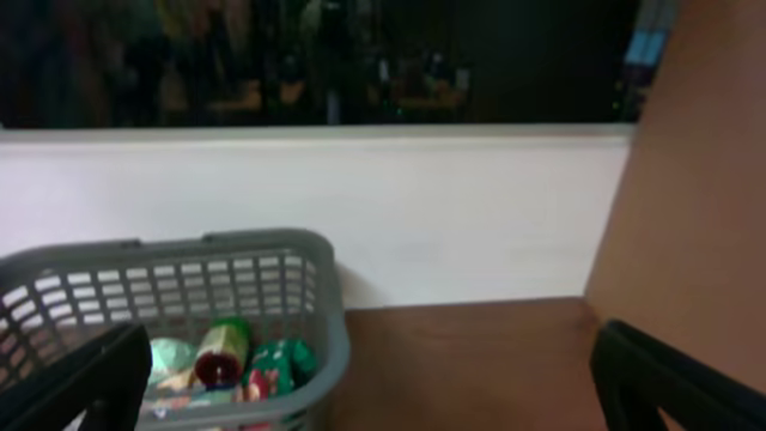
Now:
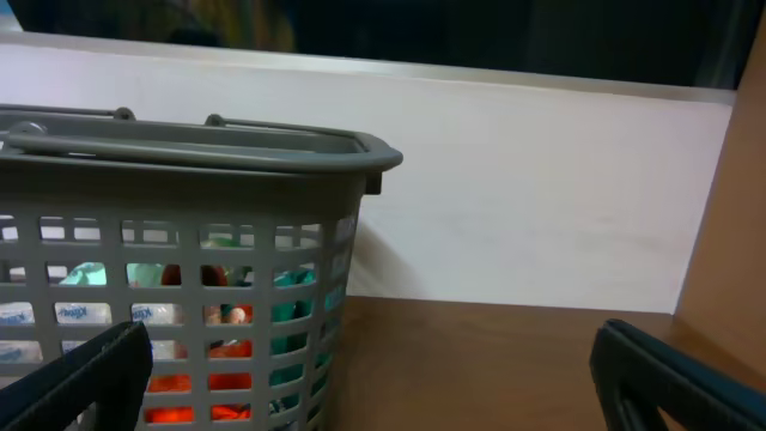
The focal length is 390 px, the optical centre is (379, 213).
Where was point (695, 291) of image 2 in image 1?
[600, 280]
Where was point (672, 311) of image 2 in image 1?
[580, 295]
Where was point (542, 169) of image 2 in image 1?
[479, 203]
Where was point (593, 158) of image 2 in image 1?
[520, 191]
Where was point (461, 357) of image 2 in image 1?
[418, 363]
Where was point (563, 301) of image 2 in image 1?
[500, 293]
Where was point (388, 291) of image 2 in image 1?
[362, 302]
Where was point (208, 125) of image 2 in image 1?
[203, 241]
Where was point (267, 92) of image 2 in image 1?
[239, 170]
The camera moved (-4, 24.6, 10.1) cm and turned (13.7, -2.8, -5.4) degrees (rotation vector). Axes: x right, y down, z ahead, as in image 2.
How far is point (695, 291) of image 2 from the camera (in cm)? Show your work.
Same point in image 1: (600, 280)
Lens distortion: small
With the camera's turn undone = (600, 280) rotated by (-13.7, 2.8, 5.4) degrees = (633, 411)
Shift in y = 411 - 291 = 120 px
Pixels from centre = 411 - 213 = 198 px
Depth = (focal length · move down - pixels from centre · move ahead) / shift = (390 · 24.6 - 198 · 10.1) / 120 = (9594 - 1999.8) / 120 = 7594.2 / 120 = 63.3 cm
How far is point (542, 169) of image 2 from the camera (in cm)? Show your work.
Same point in image 1: (479, 203)
Lens distortion: small
With the camera's turn undone = (479, 203) rotated by (-13.7, 2.8, 5.4) degrees = (499, 309)
Shift in y = 309 - 169 = 140 px
Pixels from centre = 309 - 213 = 96 px
Depth = (focal length · move down - pixels from centre · move ahead) / shift = (390 · 24.6 - 96 · 10.1) / 140 = (9594 - 969.6) / 140 = 8624.4 / 140 = 61.6 cm
